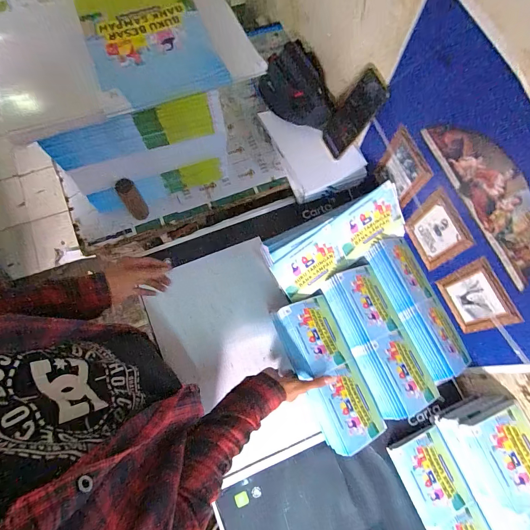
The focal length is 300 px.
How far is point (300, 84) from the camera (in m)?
0.696
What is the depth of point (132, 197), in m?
0.658
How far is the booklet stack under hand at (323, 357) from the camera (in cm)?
65.1
